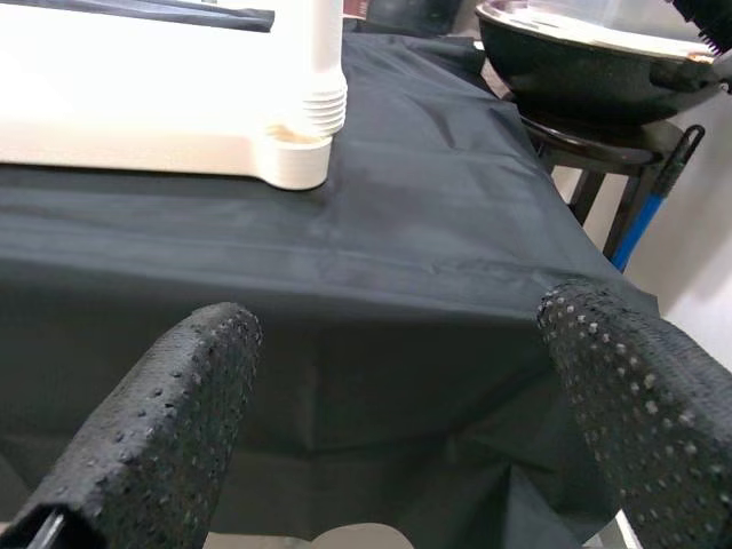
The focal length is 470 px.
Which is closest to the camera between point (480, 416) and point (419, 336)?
Point (419, 336)
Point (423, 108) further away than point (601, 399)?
Yep
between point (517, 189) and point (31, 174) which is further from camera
Point (517, 189)
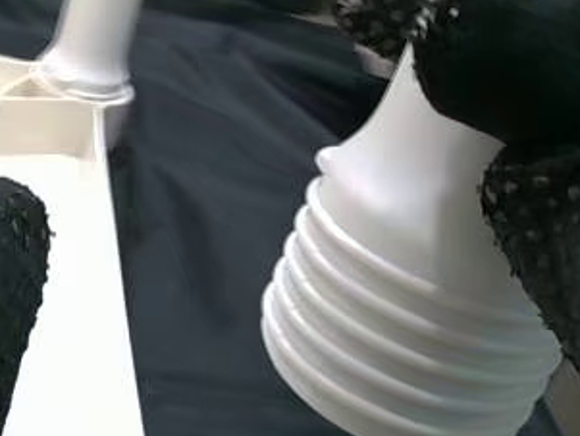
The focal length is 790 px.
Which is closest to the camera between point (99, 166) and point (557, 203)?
Point (557, 203)
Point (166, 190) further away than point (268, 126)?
Nope
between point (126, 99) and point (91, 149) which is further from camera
Point (126, 99)
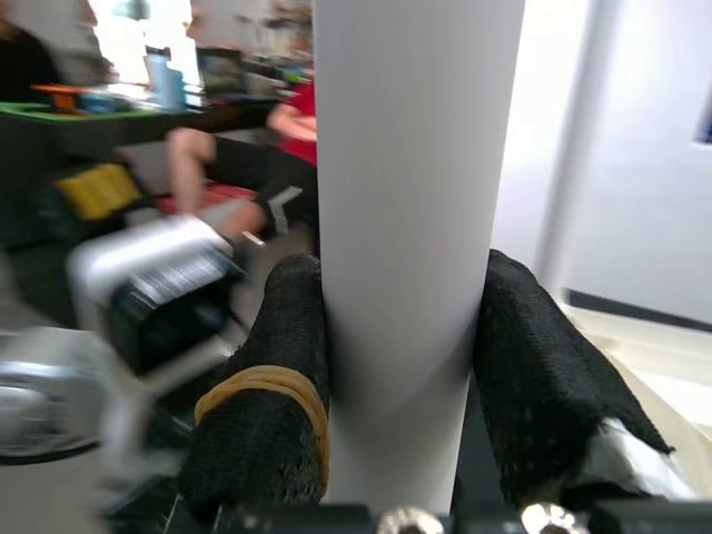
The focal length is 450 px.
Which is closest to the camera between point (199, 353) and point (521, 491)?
Point (521, 491)
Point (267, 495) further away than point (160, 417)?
Nope
